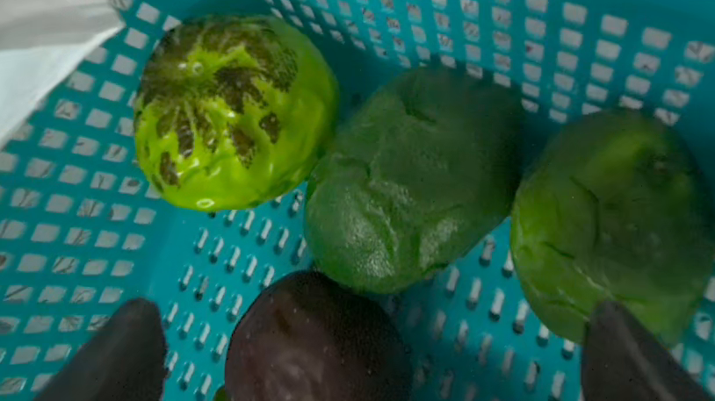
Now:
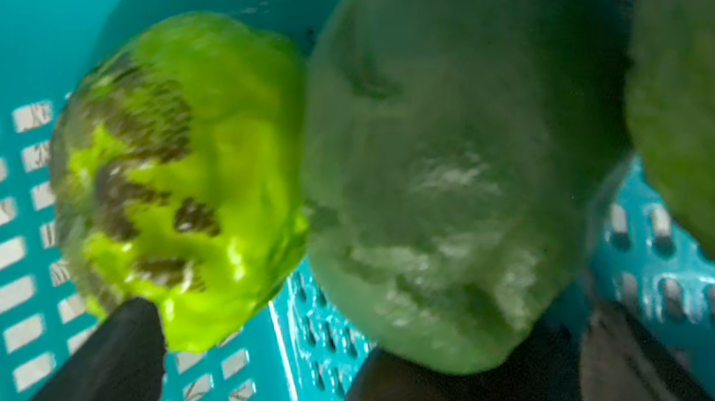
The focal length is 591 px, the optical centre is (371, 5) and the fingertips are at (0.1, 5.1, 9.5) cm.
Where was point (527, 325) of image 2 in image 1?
[424, 267]
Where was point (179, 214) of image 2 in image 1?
[265, 118]
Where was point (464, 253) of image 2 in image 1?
[427, 206]
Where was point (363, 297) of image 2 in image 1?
[353, 211]
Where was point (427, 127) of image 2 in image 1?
[442, 142]
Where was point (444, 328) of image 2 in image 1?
[390, 245]
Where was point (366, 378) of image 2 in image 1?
[293, 278]
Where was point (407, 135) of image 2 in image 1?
[431, 141]
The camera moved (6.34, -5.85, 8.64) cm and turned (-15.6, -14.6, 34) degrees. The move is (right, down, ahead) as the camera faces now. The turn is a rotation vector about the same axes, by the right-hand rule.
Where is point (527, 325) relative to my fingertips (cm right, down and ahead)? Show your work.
Match in image 1: (424, 267)
Lens distortion: small
With the camera's turn undone = (424, 267) rotated by (15.6, 14.6, -34) degrees = (663, -5)
Shift in y = -5 − 325 = -330 px
Pixels from centre = -5 − 5 = -10 px
Depth = (focal length × move down − pixels from centre × move ahead) ÷ shift = (591 × (-5.85) − (-10) × 8.64) ÷ (-330) = (-3457.35 − (-86.4)) ÷ (-330) = -3370.95 ÷ (-330) = 10.2 cm
Right of the camera ≈ 2.7 cm
Down from the camera ≈ 5.2 cm
From the fingertips = (right, down, depth) − fingertips = (2.7, 5.2, 10.2) − (0.1, 5.1, 9.5) = (2.6, 0.1, 0.7) cm
Would closing now pinch that exact spot? maybe
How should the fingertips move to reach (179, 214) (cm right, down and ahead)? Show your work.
Match in image 1: (265, 118)
Lens distortion: small
With the camera's turn undone = (265, 118) rotated by (15.6, 14.6, -34) degrees = (443, -41)
Shift in x = 443 − 179 = 264 px
Pixels from centre = 443 − 371 = 72 px
Depth = (focal length × move right − pixels from centre × move ahead) ÷ shift = (591 × 6.34 − 72 × 8.64) ÷ 264 = (3746.94 − 622.08) ÷ 264 = 3124.86 ÷ 264 = 11.8 cm
Right of the camera ≈ -3.9 cm
Down from the camera ≈ 3.9 cm
From the fingertips = (right, down, depth) − fingertips = (-3.9, 3.9, 11.8) − (0.1, 5.1, 9.5) = (-4.0, -1.2, 2.3) cm
Would closing now pinch that exact spot? no
